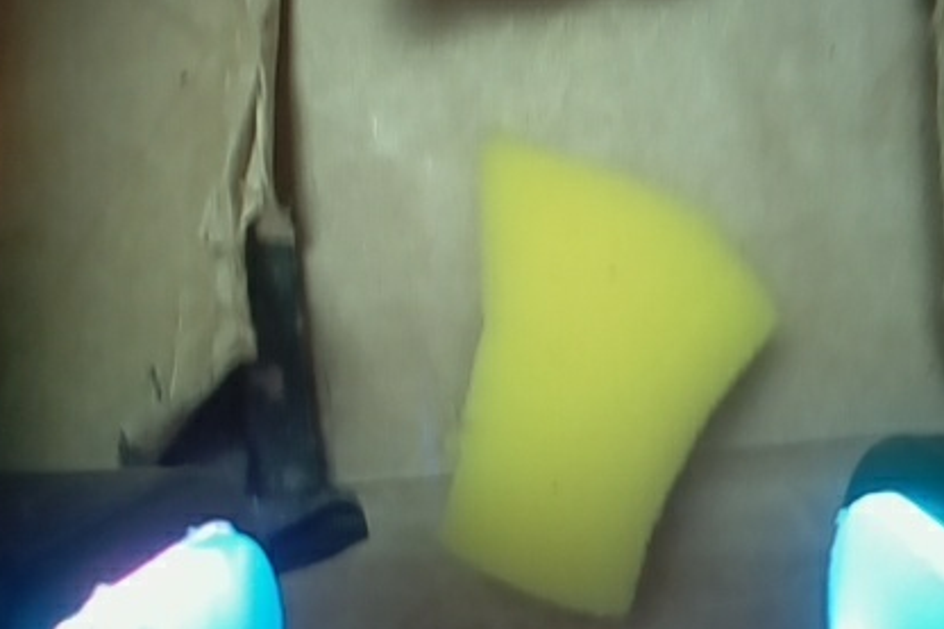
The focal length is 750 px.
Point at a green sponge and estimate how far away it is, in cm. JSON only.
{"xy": [600, 378], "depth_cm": 9.7}
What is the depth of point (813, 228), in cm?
11.4
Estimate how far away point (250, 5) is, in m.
0.122
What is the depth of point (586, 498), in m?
0.099
